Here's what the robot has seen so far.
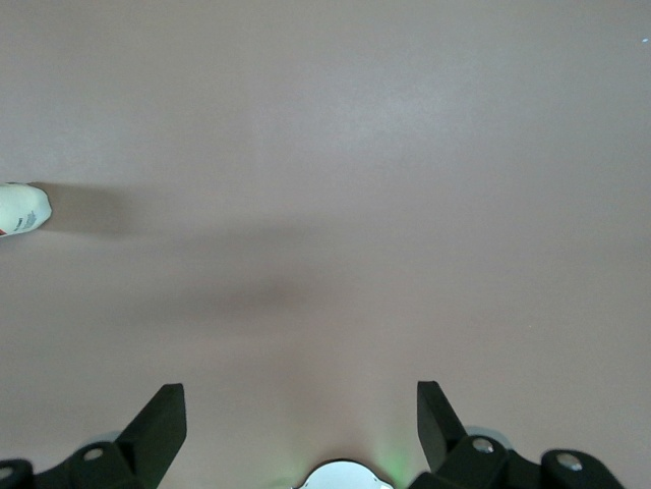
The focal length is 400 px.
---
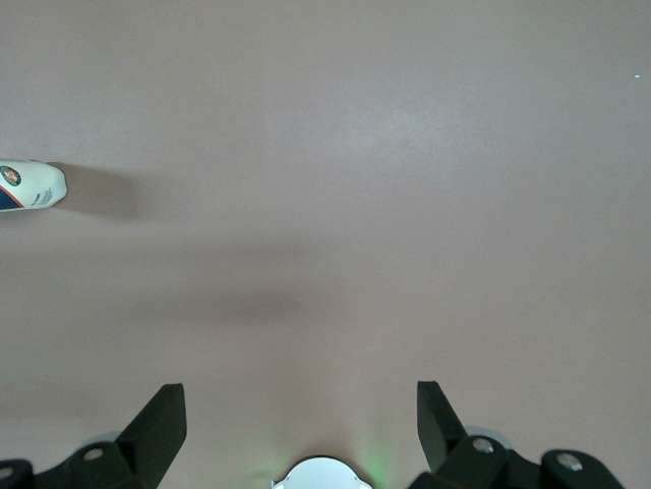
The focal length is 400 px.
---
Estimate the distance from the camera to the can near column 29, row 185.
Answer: ~55.5 cm
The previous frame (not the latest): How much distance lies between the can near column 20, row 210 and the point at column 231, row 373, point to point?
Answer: ~40.1 cm
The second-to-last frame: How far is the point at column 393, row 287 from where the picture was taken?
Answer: ~64.8 cm
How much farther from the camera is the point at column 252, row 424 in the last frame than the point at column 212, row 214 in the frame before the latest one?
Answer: 10.5 cm
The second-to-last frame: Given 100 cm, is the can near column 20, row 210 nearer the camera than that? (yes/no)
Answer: yes
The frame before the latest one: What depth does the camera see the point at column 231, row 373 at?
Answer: ~68.2 cm
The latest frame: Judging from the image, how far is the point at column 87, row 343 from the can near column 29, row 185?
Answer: ~29.8 cm
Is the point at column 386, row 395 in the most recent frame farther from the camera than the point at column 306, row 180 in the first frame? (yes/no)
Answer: yes
